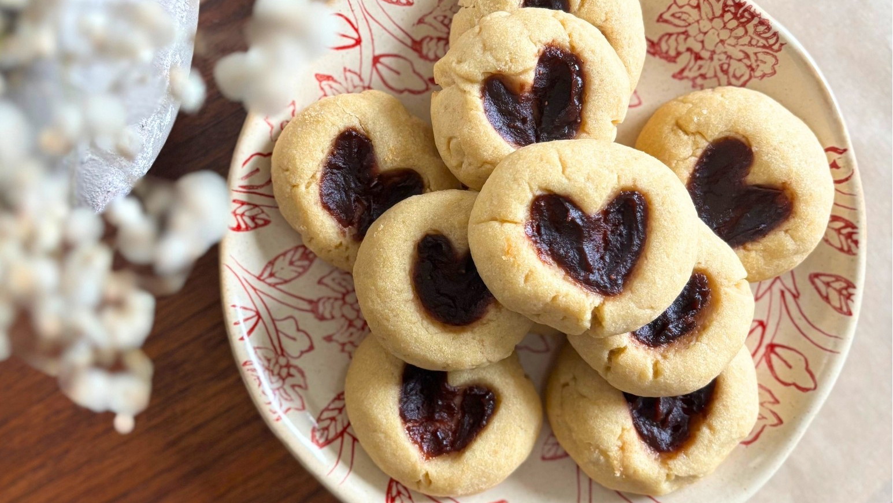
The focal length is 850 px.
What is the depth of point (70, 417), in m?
0.241
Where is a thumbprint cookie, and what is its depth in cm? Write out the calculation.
Position in the image: (584, 236)
Opposite edges: (470, 219), (696, 252)
Apparent size = √((696 − 470)² + (252 − 219)²) = 228 px
Real size ≈ 5.4 cm
Distance from the camera = focal length × real size / apparent size = 850 × 5.4 / 228 = 20.1 cm
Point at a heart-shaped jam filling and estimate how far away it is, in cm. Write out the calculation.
Position in the image: (590, 239)
Opposite edges: (525, 225), (643, 247)
Apparent size = √((643 − 525)² + (247 − 225)²) = 120 px
Real size ≈ 2.8 cm
Distance from the camera = focal length × real size / apparent size = 850 × 2.8 / 120 = 19.8 cm
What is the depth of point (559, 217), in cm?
20.0
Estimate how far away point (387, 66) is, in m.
0.238
